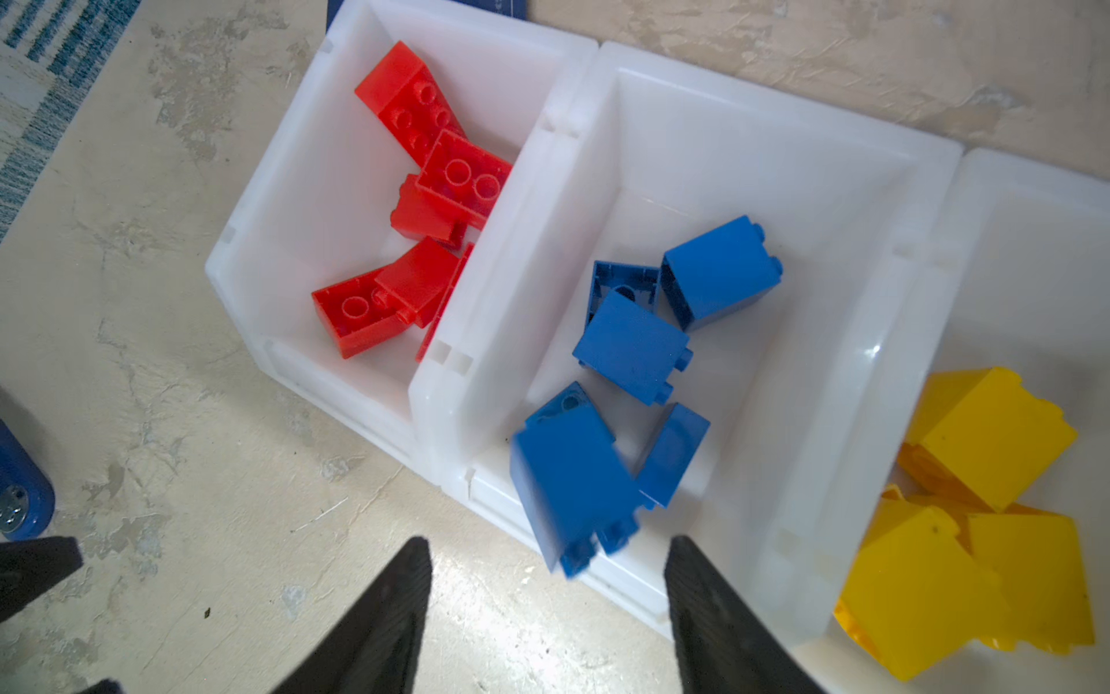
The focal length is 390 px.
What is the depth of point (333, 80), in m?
0.18
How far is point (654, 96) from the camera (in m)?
0.15
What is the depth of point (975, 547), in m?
0.14
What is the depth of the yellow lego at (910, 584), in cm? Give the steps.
Real span: about 4.3 cm
Edges: (846, 630), (963, 548)
Apparent span = sqrt((963 - 846)^2 + (630 - 548)^2) = 143 px
Distance from the camera = focal length * real span / apparent span = 390 * 4.3 / 143 = 11.7 cm
